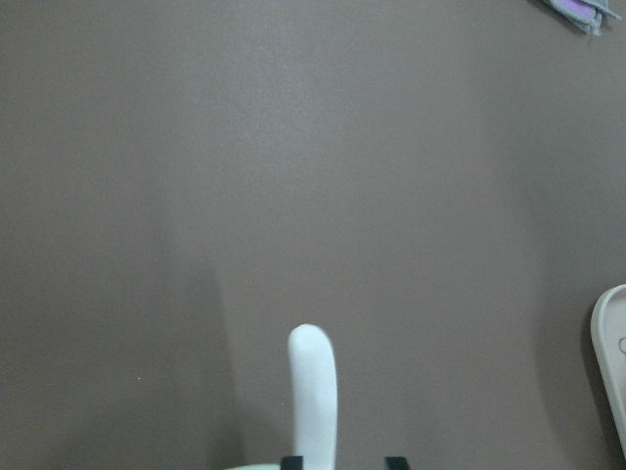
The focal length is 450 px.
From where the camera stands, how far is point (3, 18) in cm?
23.8

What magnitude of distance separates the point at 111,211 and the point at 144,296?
4.6 centimetres

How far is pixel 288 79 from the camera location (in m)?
0.284

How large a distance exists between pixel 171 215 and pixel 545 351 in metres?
0.248

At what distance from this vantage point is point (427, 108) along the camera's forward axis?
0.314m

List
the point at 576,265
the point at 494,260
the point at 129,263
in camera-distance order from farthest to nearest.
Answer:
the point at 576,265
the point at 494,260
the point at 129,263

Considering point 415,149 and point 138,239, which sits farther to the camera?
point 415,149

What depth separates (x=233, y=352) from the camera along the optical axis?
0.234 meters

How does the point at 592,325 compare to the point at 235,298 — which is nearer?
the point at 235,298

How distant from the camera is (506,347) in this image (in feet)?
0.942

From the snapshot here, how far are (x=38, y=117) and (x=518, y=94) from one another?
1.055 ft

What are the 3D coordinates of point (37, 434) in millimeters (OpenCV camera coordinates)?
(-121, 86, 199)

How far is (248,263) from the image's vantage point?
9.75 inches

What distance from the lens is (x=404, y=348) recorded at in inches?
10.43

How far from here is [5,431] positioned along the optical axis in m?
0.195

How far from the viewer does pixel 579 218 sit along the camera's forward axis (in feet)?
1.100

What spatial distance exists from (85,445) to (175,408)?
0.133 ft

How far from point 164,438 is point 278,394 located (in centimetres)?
5.8

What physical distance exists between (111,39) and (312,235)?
6.18 inches

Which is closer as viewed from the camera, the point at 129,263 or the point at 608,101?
the point at 129,263

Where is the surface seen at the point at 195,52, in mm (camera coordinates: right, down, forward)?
(-70, -109, 268)

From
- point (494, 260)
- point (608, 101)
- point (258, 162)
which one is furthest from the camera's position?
point (608, 101)

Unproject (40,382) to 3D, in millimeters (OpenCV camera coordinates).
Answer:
(-123, 65, 204)
